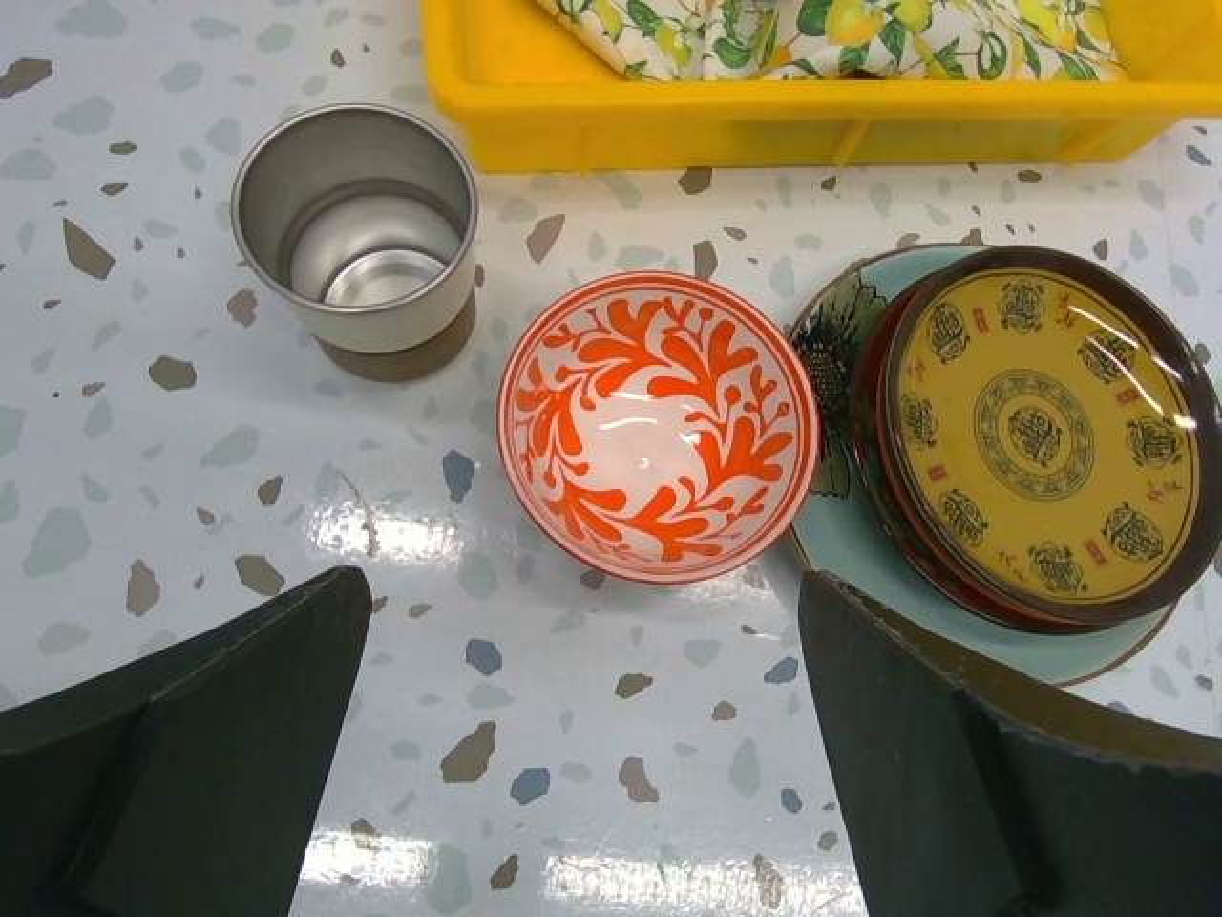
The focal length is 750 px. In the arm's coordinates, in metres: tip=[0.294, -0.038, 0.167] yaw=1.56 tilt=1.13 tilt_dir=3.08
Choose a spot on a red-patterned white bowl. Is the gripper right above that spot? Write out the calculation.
Red-patterned white bowl: at (659, 411)
Spot straight below the gripper: (556, 633)
Gap right in the image ~ 0.039 m
Gap up in the image ~ 0.088 m
Image right, in the arm's axes = (cos(yaw), sin(yaw)) = (cos(1.56), sin(1.56)) = (0.011, 1.000)
Image up, in the arm's axes = (-sin(yaw), cos(yaw)) = (-1.000, 0.011)
Move = gap right * image right + gap up * image up = 0.039 * (0.011, 1.000) + 0.088 * (-1.000, 0.011) = (-0.088, 0.040) m
Goal = tip + move = (0.294, -0.038) + (-0.088, 0.040) = (0.206, 0.002) m
Length of the move = sqrt((-0.088)**2 + 0.040**2) = 0.097 m
Lined up (within 0.02 m)? 0.097 >= 0.02, so no
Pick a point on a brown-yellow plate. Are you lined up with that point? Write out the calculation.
Brown-yellow plate: at (1054, 419)
Spot straight below the gripper: (556, 633)
Gap right in the image ~ 0.198 m
Gap up in the image ~ 0.083 m
Image right, in the arm's axes = (cos(yaw), sin(yaw)) = (cos(1.56), sin(1.56)) = (0.011, 1.000)
Image up, in the arm's axes = (-sin(yaw), cos(yaw)) = (-1.000, 0.011)
Move = gap right * image right + gap up * image up = 0.198 * (0.011, 1.000) + 0.083 * (-1.000, 0.011) = (-0.081, 0.199) m
Goal = tip + move = (0.294, -0.038) + (-0.081, 0.199) = (0.213, 0.161) m
Length of the move = sqrt((-0.081)**2 + 0.199**2) = 0.215 m
Lined up (within 0.02 m)? 0.215 >= 0.02, so no
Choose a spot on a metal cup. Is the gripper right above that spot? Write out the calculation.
Metal cup: at (354, 205)
Spot straight below the gripper: (556, 633)
Gap right in the image ~ -0.086 m
Gap up in the image ~ 0.162 m
Image right, in the arm's axes = (cos(yaw), sin(yaw)) = (cos(1.56), sin(1.56)) = (0.011, 1.000)
Image up, in the arm's axes = (-sin(yaw), cos(yaw)) = (-1.000, 0.011)
Move = gap right * image right + gap up * image up = -0.086 * (0.011, 1.000) + 0.162 * (-1.000, 0.011) = (-0.163, -0.084) m
Goal = tip + move = (0.294, -0.038) + (-0.163, -0.084) = (0.131, -0.122) m
Length of the move = sqrt((-0.163)**2 + (-0.084)**2) = 0.183 m
Lined up (within 0.02 m)? 0.183 >= 0.02, so no
